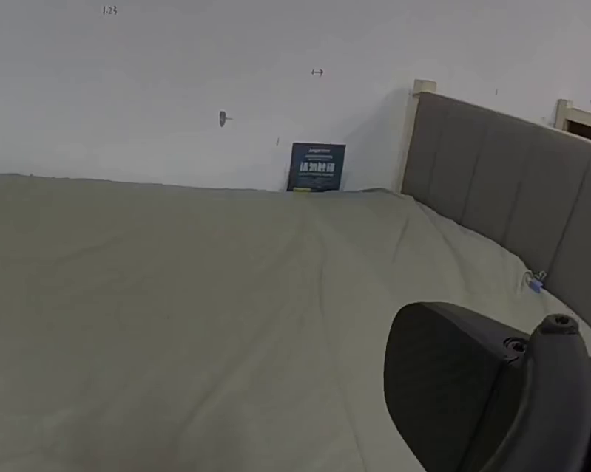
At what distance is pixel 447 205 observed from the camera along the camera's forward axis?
1.120 meters

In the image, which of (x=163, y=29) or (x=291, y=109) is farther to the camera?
(x=291, y=109)

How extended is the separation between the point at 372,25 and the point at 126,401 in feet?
3.913

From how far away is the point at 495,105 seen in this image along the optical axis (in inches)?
58.27

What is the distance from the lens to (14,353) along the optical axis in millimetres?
458

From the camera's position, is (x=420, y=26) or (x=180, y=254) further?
(x=420, y=26)

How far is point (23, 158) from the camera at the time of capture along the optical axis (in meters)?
1.033

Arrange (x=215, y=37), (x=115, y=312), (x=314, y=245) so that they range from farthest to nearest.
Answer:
(x=215, y=37) → (x=314, y=245) → (x=115, y=312)

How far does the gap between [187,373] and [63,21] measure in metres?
0.971

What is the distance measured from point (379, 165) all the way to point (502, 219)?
0.562 m

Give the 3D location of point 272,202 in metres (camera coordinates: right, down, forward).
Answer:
(-0.061, -0.088, 1.123)

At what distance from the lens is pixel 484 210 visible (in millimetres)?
991

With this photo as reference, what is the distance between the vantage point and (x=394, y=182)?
1420 millimetres

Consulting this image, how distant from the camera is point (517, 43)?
4.610ft

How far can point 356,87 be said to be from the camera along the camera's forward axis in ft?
4.153

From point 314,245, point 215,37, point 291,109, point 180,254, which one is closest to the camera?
point 180,254

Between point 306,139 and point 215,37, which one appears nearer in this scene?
point 215,37

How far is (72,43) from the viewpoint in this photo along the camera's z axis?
0.936 meters

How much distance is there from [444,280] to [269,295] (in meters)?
0.358

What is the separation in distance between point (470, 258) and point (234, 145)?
0.731 metres

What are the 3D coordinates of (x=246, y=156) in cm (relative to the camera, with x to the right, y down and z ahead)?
(-14.5, -23.7, 125.3)

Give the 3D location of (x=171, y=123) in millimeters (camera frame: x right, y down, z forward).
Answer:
(-352, -318, 1133)

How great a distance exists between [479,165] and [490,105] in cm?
61.6
